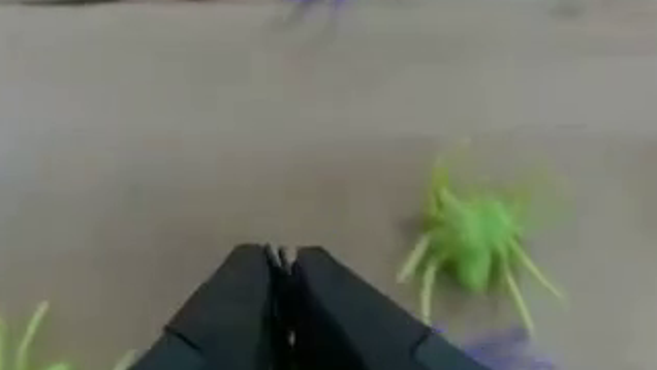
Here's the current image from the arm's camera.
Question: If I'm looking through this camera, how far away is the spot at [114, 166]? Answer in inches.
Answer: It's roughly 4.4 inches from the lens.

Question: need distance the spot at [143, 244] to the spot at [542, 337]
Answer in inches.
Answer: It comes to 2.9 inches.

Question: How far does the camera sit from the spot at [327, 172]? Answer in inches.
Answer: Roughly 4.8 inches from the viewpoint.

Question: What depth would a depth sensor at the camera report for the spot at [143, 244]? Answer in inches.
Answer: It's about 4.5 inches away.

